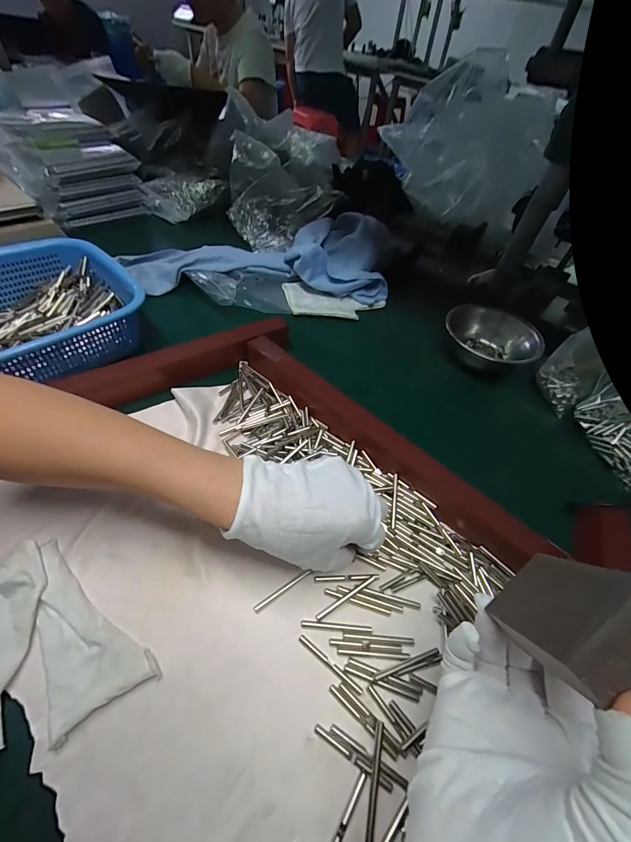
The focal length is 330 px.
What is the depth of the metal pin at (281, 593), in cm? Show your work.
Edge pixels: (253, 611), (309, 569)
Physical size: about 5.6 cm
Size in pixels = sqrt((309 - 253)^2 + (611 - 569)^2) = 70 px
Depth = focal length * physical size / size in pixels = 330 * 5.6 / 70 = 26.4 cm
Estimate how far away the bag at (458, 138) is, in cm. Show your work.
Edge pixels: (548, 92), (433, 219)
Physical size: about 32.9 cm
Size in pixels = sqrt((548 - 433)^2 + (219 - 92)^2) = 171 px
Depth = focal length * physical size / size in pixels = 330 * 32.9 / 171 = 63.5 cm
